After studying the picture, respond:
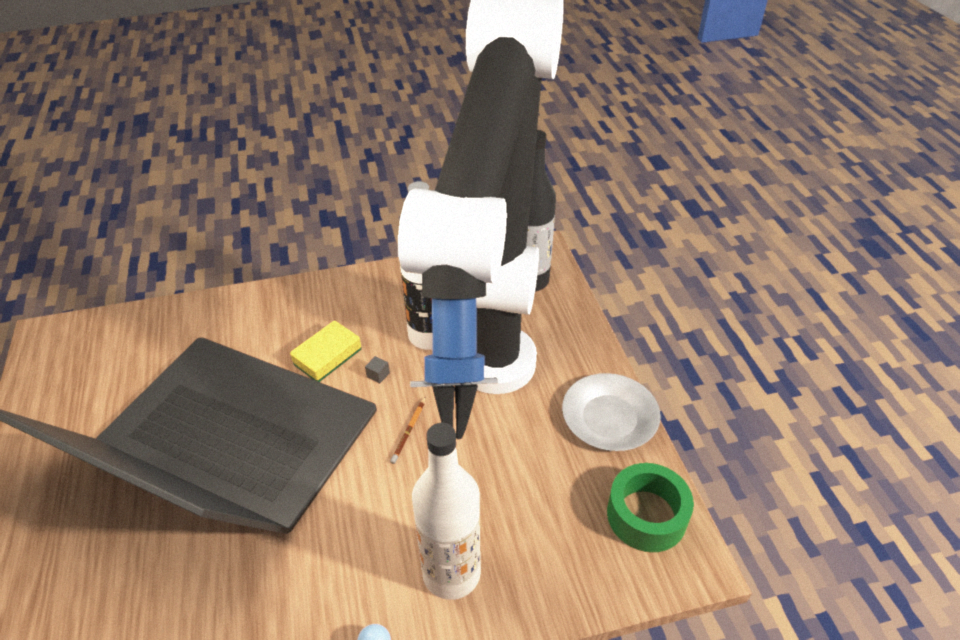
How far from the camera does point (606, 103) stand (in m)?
3.01

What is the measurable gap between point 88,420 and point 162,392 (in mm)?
115

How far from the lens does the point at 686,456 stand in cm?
179.3

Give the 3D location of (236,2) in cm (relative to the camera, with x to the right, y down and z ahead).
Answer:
(-124.5, -162.3, 374.6)

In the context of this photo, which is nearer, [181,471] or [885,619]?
[181,471]

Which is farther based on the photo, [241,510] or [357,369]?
[357,369]

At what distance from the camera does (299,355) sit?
1.18 meters

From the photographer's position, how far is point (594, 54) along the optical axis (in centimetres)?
331.7

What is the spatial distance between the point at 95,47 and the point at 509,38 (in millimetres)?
3251

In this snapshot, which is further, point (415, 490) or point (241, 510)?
point (241, 510)

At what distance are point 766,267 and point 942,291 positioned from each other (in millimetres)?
509

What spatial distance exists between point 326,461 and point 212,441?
17.8 centimetres

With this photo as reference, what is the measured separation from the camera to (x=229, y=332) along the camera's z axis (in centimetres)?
126.5

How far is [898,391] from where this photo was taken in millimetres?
1931

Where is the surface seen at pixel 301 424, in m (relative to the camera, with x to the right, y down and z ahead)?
(-0.271, 0.158, 1.111)

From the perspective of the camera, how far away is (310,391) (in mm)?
1156

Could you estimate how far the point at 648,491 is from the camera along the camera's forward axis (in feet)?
3.40
